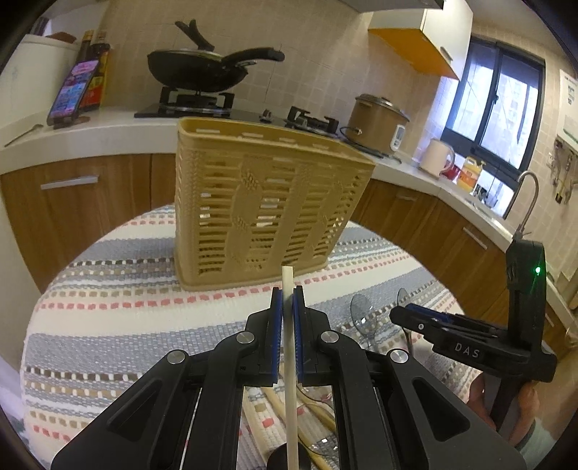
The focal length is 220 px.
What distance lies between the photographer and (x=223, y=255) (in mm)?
188

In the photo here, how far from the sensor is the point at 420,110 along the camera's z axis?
1.073m

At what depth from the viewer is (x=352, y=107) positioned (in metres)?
1.029

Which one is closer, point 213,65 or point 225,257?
point 225,257

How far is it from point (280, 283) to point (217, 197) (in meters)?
0.125

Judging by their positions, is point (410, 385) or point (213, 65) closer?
point (410, 385)

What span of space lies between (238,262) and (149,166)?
272mm

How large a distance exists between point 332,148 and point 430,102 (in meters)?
1.370

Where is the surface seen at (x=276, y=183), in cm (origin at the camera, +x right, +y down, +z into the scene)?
(-0.8, -4.1, 16.0)

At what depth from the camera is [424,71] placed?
0.938 meters

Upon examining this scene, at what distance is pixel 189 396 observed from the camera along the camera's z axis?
5.7 centimetres

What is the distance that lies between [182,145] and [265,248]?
0.381ft

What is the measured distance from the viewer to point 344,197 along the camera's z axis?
0.213 meters

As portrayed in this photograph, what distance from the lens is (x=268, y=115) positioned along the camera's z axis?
0.482 meters

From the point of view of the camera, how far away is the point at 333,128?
73.1 cm

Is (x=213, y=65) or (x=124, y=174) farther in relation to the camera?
(x=213, y=65)

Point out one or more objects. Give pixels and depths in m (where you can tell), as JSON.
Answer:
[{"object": "pale chopstick", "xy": [289, 347]}, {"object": "tan slotted utensil basket", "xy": [264, 205], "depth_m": 0.169}, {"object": "striped cloth", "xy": [126, 325], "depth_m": 0.141}]

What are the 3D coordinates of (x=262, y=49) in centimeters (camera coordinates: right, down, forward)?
(-4.7, -34.2, 28.9)
